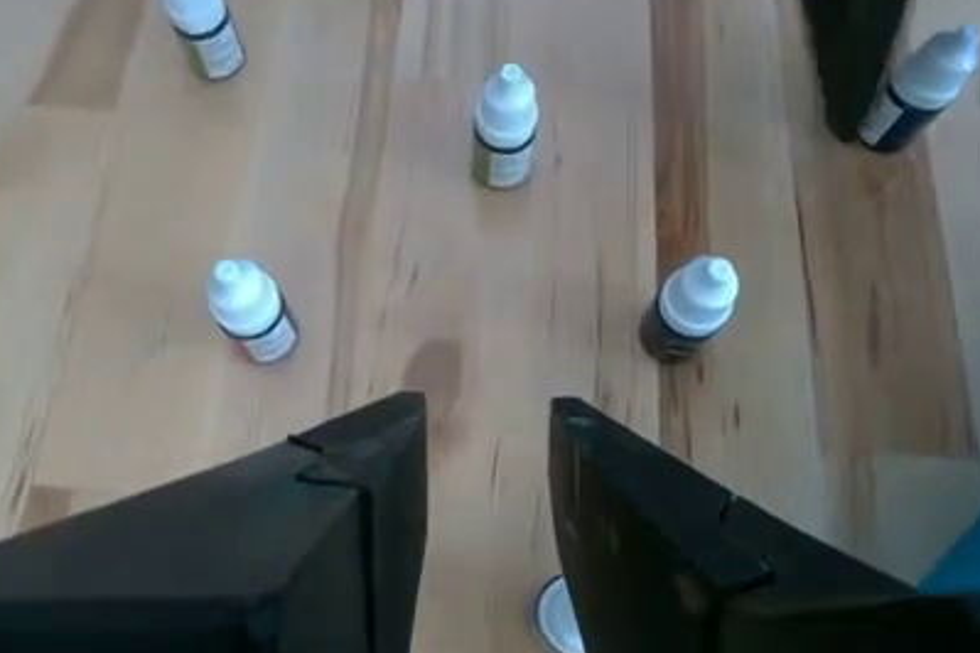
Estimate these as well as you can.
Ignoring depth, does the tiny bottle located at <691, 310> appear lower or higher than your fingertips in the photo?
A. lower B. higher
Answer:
B. higher
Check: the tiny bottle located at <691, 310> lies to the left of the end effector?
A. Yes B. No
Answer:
B. No
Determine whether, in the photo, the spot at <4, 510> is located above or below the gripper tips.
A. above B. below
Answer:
B. below
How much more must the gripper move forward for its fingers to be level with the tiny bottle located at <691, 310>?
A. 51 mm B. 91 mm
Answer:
B. 91 mm
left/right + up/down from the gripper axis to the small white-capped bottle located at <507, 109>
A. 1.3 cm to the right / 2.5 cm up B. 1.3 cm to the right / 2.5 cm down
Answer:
A. 1.3 cm to the right / 2.5 cm up
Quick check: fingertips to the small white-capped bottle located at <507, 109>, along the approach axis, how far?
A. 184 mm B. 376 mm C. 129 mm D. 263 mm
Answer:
C. 129 mm
